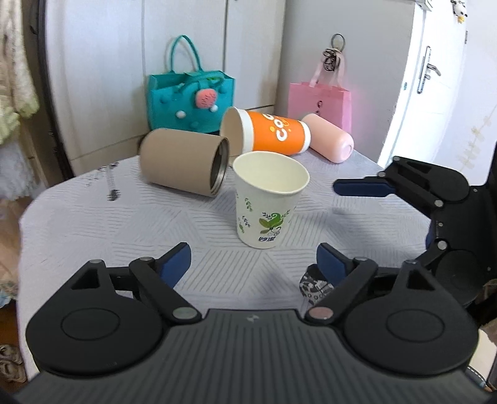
<question>If you cut the photo in half but wanted to keep the pink bottle at pixel (329, 141), which half would you throw away, left or right?</question>
<answer>left</answer>
<question>If the tan tumbler were pushed straight toward the pink bottle at pixel (329, 141), which way would it move from the camera's view, left or right?</question>
<answer>right</answer>
<question>If we keep only the pixel columns to the right of the orange cup at pixel (266, 132)'s center, is the tan tumbler's center kept?</question>
<answer>no</answer>
<question>For which would a laser rangefinder at the camera measure a longer light flight time: the white paper cup at pixel (269, 199) or the orange cup at pixel (266, 132)?</question>
<answer>the orange cup</answer>
